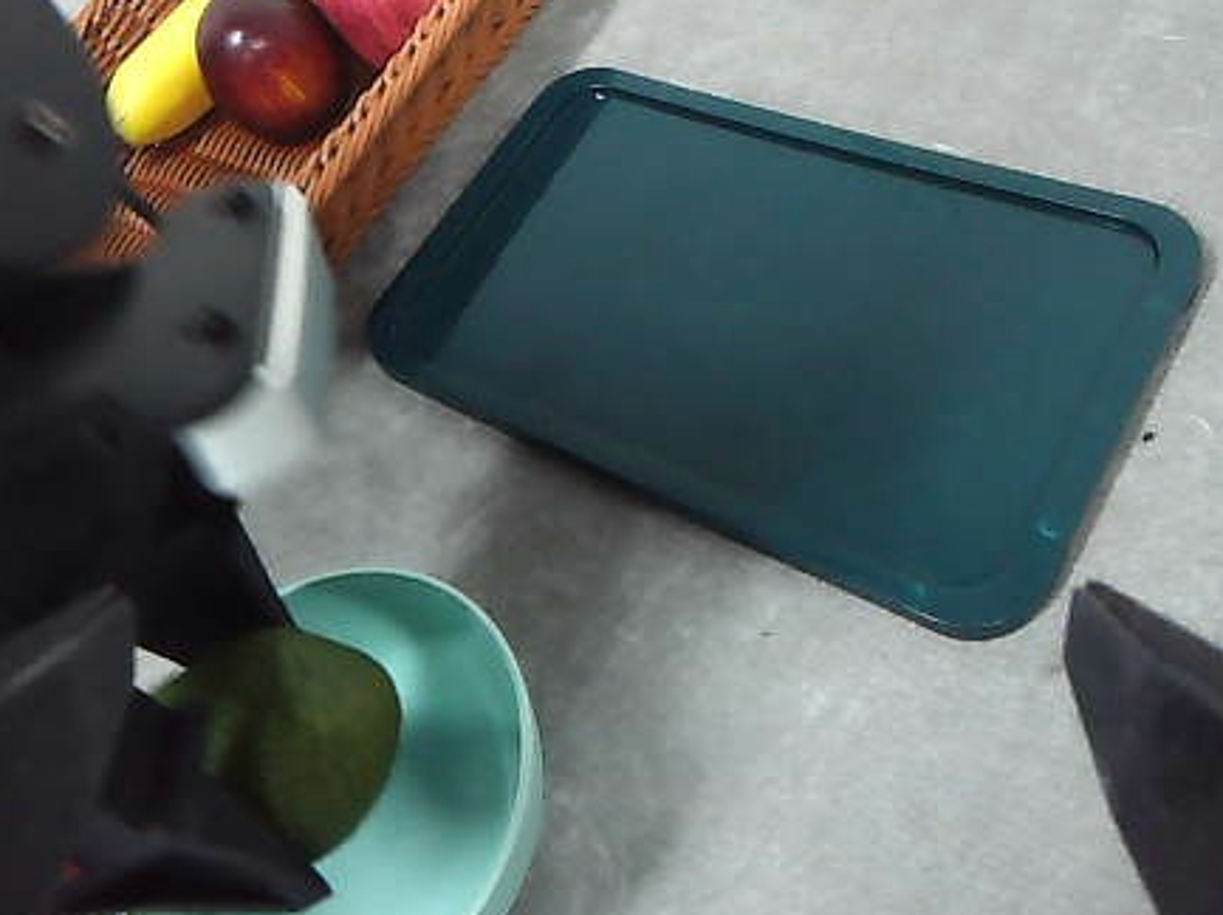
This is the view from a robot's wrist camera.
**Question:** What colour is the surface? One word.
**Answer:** Grey

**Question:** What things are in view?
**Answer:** A dark teal tray, a light green bowl with a green fruit-like object, a wicker basket with yellow, dark purple and reddish items, and dark robot gripper parts are in view.

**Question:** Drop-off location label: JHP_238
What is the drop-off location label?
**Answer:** The drop-off location label is JHP_238.

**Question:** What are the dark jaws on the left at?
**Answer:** They are at a rounded green object that looks like a fruit.

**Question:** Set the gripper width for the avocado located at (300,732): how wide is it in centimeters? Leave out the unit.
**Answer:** 4.9

